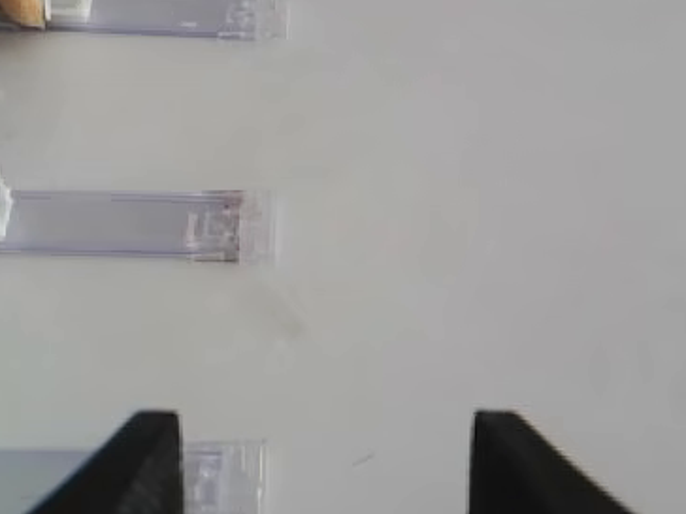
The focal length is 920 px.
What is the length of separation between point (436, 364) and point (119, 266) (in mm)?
128

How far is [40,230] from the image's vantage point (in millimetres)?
363

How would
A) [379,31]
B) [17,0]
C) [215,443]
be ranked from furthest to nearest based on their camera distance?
[379,31], [17,0], [215,443]

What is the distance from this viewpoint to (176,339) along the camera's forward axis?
0.337m

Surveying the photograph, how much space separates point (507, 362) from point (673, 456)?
2.60 inches

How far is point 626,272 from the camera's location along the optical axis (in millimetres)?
381

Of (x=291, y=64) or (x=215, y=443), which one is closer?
(x=215, y=443)

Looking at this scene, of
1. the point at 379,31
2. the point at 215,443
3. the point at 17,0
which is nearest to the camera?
the point at 215,443

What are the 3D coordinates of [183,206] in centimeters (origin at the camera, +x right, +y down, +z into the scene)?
(-6.6, -2.1, 37.8)

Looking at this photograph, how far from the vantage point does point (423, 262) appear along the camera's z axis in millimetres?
373

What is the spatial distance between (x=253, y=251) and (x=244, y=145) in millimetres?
62

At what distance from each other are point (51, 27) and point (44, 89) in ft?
0.133

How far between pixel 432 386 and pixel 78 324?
0.435ft

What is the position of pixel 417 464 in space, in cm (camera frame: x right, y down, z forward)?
(2.6, 7.1, 31.4)

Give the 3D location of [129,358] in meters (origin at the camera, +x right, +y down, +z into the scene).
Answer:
(-0.077, 0.037, 0.331)

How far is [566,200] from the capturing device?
0.404 m

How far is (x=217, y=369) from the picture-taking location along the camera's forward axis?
13.03 inches

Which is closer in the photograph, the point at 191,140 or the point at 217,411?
the point at 217,411

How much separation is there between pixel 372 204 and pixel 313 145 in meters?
0.043

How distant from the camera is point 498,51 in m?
0.466

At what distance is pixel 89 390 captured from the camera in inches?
12.62

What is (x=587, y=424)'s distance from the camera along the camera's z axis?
33.3 cm

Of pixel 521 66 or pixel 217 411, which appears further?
pixel 521 66
